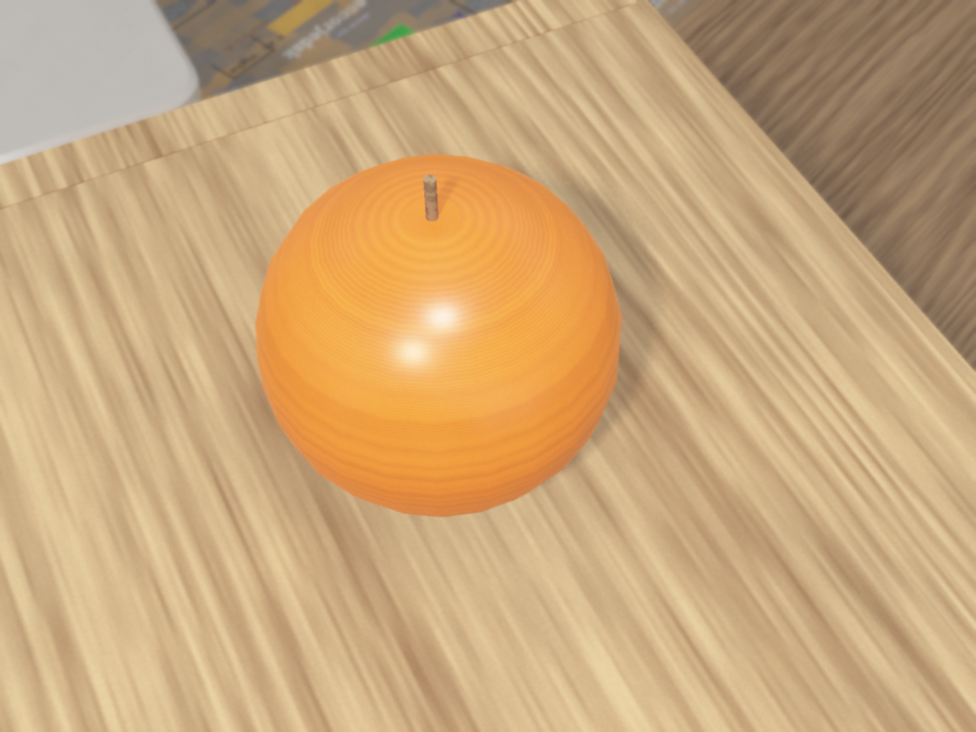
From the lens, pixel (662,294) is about 378 millimetres away.
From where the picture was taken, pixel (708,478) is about 343 millimetres away.
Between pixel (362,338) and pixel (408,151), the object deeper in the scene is pixel (408,151).
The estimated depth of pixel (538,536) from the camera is 334 millimetres.
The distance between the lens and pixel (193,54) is 2082 millimetres.
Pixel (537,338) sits 292 millimetres from the camera.
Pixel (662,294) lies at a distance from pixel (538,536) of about 77 millimetres.
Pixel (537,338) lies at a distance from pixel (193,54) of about 1884 millimetres.
